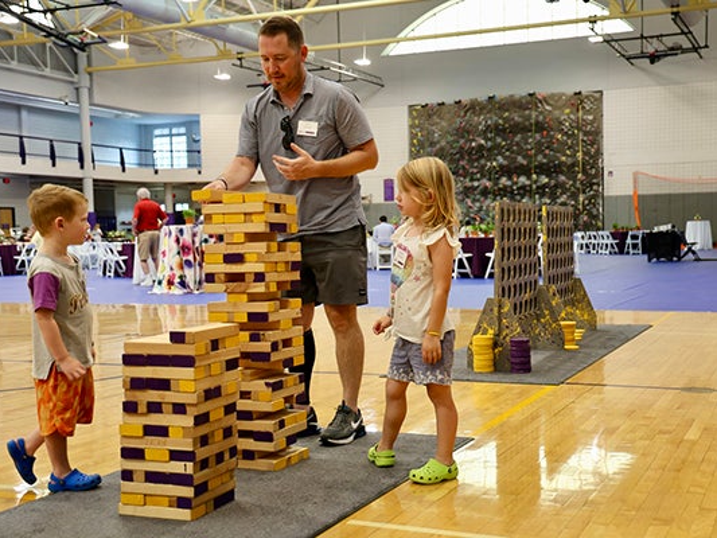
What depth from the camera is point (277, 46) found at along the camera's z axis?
336cm

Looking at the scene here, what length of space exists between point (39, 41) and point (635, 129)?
16.0 meters

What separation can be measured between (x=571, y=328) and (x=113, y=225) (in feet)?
88.7

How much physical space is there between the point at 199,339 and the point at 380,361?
3344 mm

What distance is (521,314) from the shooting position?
19.5 ft

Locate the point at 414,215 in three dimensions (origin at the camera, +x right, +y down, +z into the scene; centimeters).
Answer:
(20, -19, 308)

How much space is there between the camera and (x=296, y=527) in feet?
8.22

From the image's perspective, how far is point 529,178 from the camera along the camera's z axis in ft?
82.8

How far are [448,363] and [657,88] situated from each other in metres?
23.0

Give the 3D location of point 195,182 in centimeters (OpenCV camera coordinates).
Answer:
(-565, -301, 2977)

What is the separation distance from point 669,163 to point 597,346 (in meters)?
19.3

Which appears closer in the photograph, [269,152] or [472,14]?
[269,152]

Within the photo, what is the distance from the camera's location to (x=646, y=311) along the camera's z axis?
8810mm

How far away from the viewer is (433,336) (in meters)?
2.97

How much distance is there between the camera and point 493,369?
5.32 metres

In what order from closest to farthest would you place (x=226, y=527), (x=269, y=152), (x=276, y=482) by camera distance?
1. (x=226, y=527)
2. (x=276, y=482)
3. (x=269, y=152)

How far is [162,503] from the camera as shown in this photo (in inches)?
104

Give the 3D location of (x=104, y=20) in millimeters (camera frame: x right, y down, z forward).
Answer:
(-6489, -6334, 21892)

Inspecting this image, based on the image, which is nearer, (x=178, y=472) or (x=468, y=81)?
(x=178, y=472)

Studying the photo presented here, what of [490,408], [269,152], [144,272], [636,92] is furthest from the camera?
[636,92]

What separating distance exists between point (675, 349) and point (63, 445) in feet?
14.9

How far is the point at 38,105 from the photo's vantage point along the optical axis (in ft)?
88.9

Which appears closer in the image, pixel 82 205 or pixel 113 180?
pixel 82 205
